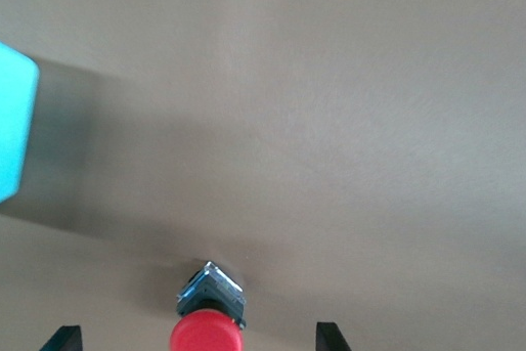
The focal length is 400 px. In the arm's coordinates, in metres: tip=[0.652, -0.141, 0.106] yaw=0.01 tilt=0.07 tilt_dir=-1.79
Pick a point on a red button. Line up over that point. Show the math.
Red button: at (206, 344)
Spot straight below the gripper: (214, 247)
Error right in the picture ≈ -0.001 m
Error up in the picture ≈ -0.028 m
Picture right, in the arm's axes = (cos(yaw), sin(yaw)) = (cos(0.01), sin(0.01)) = (1.000, 0.010)
Picture up, in the arm's axes = (-sin(yaw), cos(yaw)) = (-0.010, 1.000)
Move = error right × picture right + error up × picture up = -0.001 × (1.000, 0.010) + (-0.028) × (-0.010, 1.000) = (-0.001, -0.028) m
Target = tip + move = (0.652, -0.141) + (-0.001, -0.028) = (0.651, -0.169) m
Distance to move = √((-0.001)² + (-0.028)²) = 0.028 m
Lined up before the move (within 0.02 m)? 0.028 ≥ 0.02, so no
